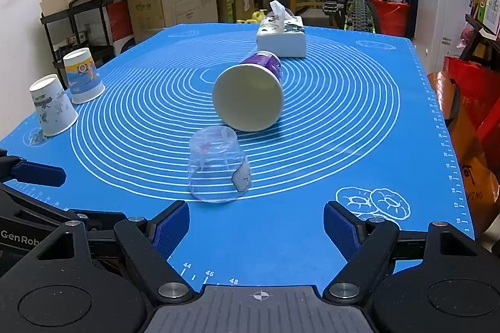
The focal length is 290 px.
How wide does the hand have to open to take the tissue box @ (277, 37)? About 8.7 centimeters across.
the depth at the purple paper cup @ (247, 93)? Maybe 31.3 centimeters.
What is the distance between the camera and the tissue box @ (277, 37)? It's roughly 49.6 centimeters from the lens.
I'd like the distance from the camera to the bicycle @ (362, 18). I'd say 79.7 centimeters.
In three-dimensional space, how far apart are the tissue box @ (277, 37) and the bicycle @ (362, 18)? Close to 45.3 centimeters.
